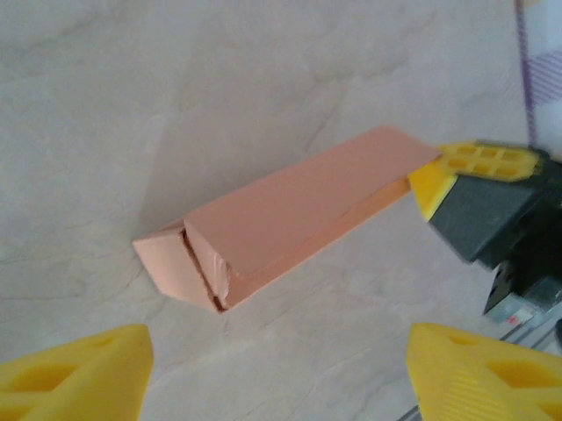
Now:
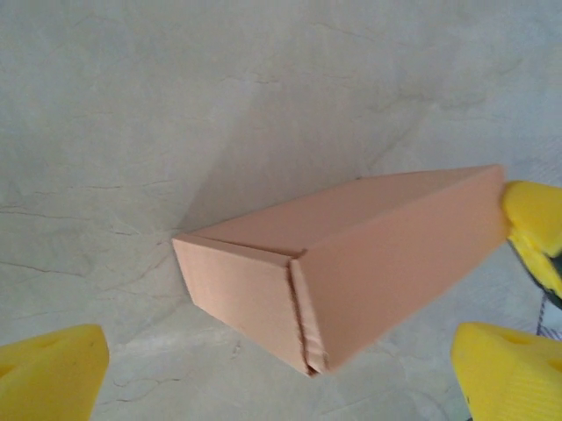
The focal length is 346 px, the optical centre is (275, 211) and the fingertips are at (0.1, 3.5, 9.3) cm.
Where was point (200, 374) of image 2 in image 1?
[200, 355]
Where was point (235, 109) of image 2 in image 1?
[167, 137]
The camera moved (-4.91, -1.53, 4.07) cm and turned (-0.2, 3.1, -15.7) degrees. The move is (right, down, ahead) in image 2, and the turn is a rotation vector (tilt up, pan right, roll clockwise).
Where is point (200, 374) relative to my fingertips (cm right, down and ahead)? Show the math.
In image 1: (200, 355)
Lens distortion: small
Without the rotation = (200, 355) rotated by (0.2, -3.1, 15.7) degrees = (144, 327)
Disparity in x = 144 - 200 = -56 px
Pixels from centre = 144 - 275 = -131 px
Depth = (focal length × move right - pixels from centre × move ahead) / disparity = (346 × (-4.91) - (-131) × 4.07) / (-56) = (-1698.86 - (-533.17)) / (-56) = -1165.69 / (-56) = 20.8 cm
Right of the camera ≈ -4.6 cm
Down from the camera ≈ 10.0 cm
From the fingertips = (right, down, depth) - fingertips = (-4.6, 10.0, 20.8) - (0.1, 3.5, 9.3) = (-4.7, 6.5, 11.5) cm
Between the fingers? no
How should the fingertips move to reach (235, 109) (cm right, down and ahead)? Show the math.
In image 1: (167, 137)
Lens distortion: small
Without the rotation = (167, 137) rotated by (0.2, -3.1, 15.7) degrees = (171, 105)
Disparity in x = 171 - 235 = -64 px
Pixels from centre = 171 - 275 = -104 px
Depth = (focal length × move right - pixels from centre × move ahead) / disparity = (346 × (-4.91) - (-104) × 4.07) / (-64) = (-1698.86 - (-423.28)) / (-64) = -1275.58 / (-64) = 19.9 cm
Right of the camera = (x - centre x) × depth / focal length = (235 - 275) × 19.9 / 346 = -2.3 cm
Down from the camera = (y - centre y) × depth / focal length = (109 - 211) × 19.9 / 346 = -5.9 cm
From the fingertips = (right, down, depth) - fingertips = (-2.3, -5.9, 19.9) - (0.1, 3.5, 9.3) = (-2.4, -9.4, 10.6) cm
Between the fingers? no
